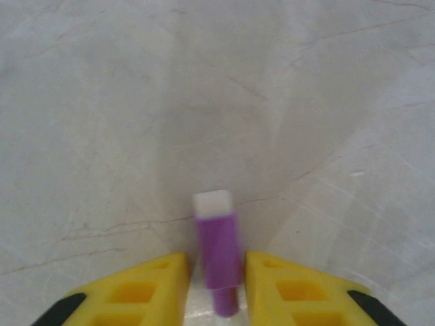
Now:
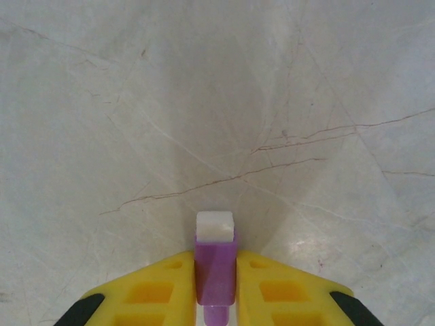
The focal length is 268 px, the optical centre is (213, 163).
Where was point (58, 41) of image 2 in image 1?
out of view
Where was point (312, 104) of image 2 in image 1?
[108, 202]
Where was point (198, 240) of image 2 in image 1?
moved
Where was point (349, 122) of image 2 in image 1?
[142, 219]
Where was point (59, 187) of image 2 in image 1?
out of view
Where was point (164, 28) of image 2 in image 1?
out of view
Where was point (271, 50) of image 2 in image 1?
[70, 157]
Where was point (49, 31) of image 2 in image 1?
out of view
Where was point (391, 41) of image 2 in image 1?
[171, 156]
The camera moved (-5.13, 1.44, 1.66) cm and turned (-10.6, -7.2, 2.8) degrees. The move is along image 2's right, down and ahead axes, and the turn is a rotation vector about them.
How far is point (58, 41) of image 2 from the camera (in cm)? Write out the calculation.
In image 1: out of view, so can't triangulate
Estimated depth: about 7.2 cm
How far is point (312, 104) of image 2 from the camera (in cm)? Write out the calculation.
In image 1: (108, 202)
Lens distortion: small
Without the rotation = (108, 202) rotated by (10.6, 7.2, -2.8) degrees = (147, 156)
Parallax in x = 147 - 312 = -165 px
Pixels from centre = 147 - 213 = -66 px
Depth = (focal length * move right - pixels from centre * move ahead) / parallax = (268 * (-5.13) - (-66) * 1.66) / (-165) = (-1374.84 - (-109.56)) / (-165) = -1265.28 / (-165) = 7.7 cm
